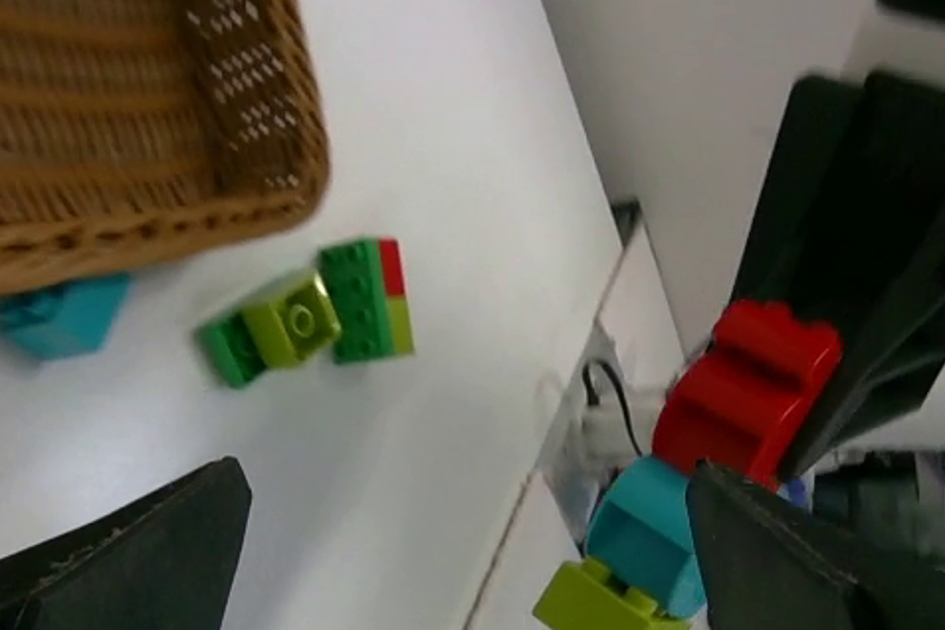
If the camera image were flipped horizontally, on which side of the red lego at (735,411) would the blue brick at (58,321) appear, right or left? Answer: right
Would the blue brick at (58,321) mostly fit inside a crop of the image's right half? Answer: no
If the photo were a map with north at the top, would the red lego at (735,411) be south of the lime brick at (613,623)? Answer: no
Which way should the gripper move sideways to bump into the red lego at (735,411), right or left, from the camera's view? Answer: right
